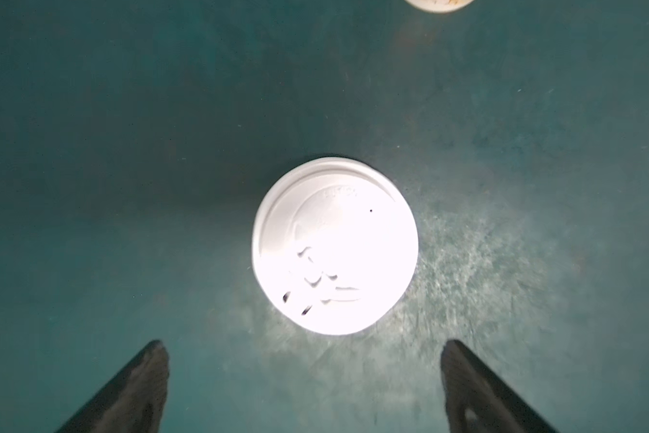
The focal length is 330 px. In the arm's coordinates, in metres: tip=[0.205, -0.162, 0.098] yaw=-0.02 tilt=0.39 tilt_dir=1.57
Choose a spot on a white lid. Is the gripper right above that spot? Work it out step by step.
White lid: pixel (335, 231)
Spot straight below the gripper: (305, 271)
Gap right in the image ≈ 0.016 m
Gap up in the image ≈ 0.020 m
Image right, in the arm's axes = (cos(yaw), sin(yaw)) = (cos(-0.02), sin(-0.02)) = (1.000, -0.020)
Image up, in the arm's axes = (-sin(yaw), cos(yaw)) = (0.020, 1.000)
Move = gap right * image right + gap up * image up = 0.016 * (1.000, -0.020) + 0.020 * (0.020, 1.000) = (0.016, 0.020) m
Goal = tip + move = (0.205, -0.162) + (0.016, 0.020) = (0.221, -0.142) m
Distance to move = sqrt(0.016^2 + 0.020^2) = 0.026 m
Lined up (within 0.02 m)? 0.026 >= 0.02, so no
